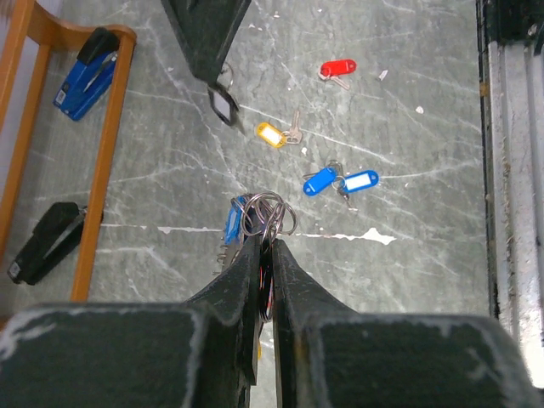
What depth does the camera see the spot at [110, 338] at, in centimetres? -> It's about 3.1 cm away.
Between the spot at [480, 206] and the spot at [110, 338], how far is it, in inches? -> Roughly 17.9 in.
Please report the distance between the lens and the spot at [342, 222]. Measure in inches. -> Around 16.9 in.
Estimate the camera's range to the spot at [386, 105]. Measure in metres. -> I'd say 0.447 m.
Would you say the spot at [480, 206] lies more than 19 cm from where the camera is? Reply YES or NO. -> YES
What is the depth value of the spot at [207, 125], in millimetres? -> Close to 503 mm.
